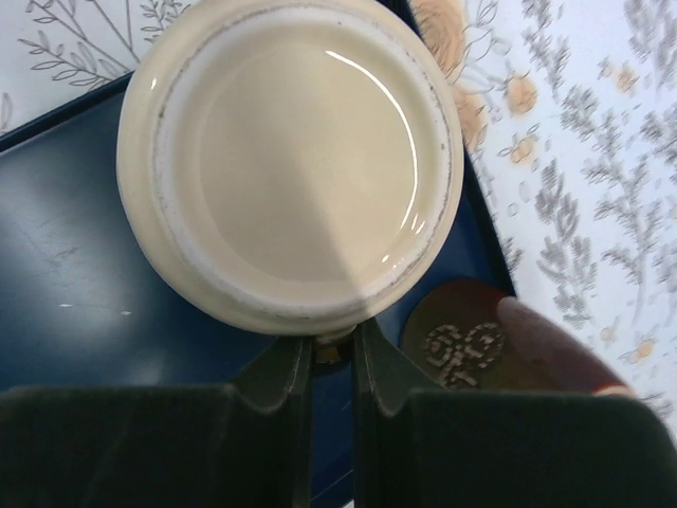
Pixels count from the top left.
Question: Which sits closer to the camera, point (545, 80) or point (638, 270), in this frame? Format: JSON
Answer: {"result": "point (545, 80)"}

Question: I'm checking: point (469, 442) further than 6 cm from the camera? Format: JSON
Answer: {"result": false}

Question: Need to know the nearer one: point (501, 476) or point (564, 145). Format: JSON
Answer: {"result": "point (501, 476)"}

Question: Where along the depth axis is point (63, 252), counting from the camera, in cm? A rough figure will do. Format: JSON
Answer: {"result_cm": 16}

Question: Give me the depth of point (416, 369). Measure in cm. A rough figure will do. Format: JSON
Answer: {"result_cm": 9}

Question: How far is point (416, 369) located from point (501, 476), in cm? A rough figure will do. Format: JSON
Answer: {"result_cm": 6}

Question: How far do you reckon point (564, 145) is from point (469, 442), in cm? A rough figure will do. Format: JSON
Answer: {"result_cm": 23}

